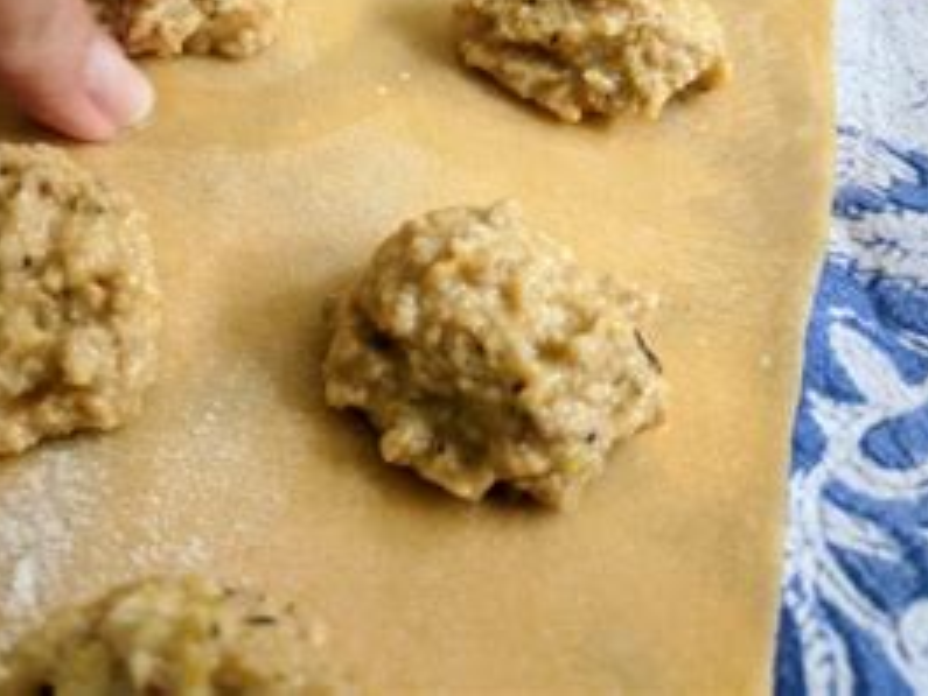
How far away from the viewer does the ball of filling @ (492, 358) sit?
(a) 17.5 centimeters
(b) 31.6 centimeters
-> (a)
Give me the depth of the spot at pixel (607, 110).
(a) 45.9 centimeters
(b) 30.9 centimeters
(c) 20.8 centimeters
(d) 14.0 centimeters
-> (c)
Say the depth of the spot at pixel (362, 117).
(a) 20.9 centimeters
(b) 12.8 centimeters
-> (a)
